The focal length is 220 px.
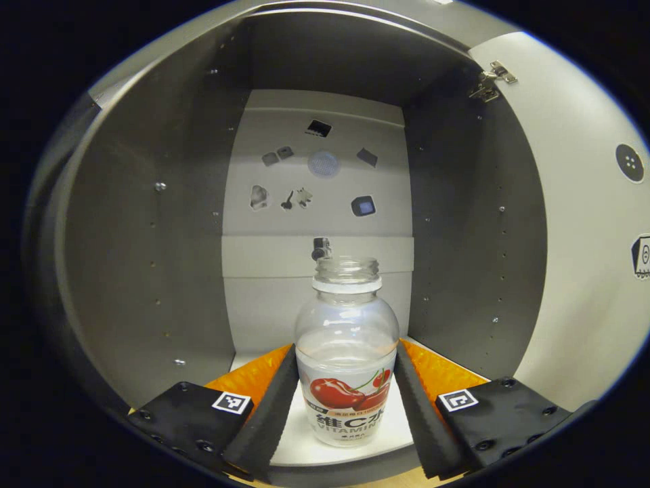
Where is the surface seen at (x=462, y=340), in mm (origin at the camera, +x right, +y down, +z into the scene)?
(203, 166, 248)

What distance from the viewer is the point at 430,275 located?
349 mm

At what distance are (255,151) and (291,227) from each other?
0.19 meters

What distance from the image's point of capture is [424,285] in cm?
36.4

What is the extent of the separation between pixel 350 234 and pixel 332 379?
0.31 meters

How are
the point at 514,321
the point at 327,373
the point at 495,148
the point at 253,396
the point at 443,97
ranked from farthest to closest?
the point at 443,97 → the point at 495,148 → the point at 514,321 → the point at 327,373 → the point at 253,396

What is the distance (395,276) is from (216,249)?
321 mm

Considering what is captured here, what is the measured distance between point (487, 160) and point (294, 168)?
327mm

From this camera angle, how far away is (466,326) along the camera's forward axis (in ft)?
0.81

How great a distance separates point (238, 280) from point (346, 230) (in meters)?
0.21

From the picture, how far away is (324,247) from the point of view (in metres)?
0.37

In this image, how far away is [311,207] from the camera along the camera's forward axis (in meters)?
0.38

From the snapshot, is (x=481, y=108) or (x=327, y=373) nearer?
(x=327, y=373)

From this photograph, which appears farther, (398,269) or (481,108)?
(398,269)

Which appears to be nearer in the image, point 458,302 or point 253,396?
point 253,396

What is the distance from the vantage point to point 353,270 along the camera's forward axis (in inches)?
4.54

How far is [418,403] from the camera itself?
0.211 feet

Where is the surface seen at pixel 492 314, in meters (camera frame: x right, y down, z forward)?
(0.213, 0.103, 0.203)

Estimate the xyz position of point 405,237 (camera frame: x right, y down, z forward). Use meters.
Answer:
(0.157, -0.015, 0.404)

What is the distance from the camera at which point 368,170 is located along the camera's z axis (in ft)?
1.34

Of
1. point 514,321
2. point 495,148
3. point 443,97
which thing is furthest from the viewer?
point 443,97

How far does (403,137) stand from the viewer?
432mm

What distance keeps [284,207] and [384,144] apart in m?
0.28
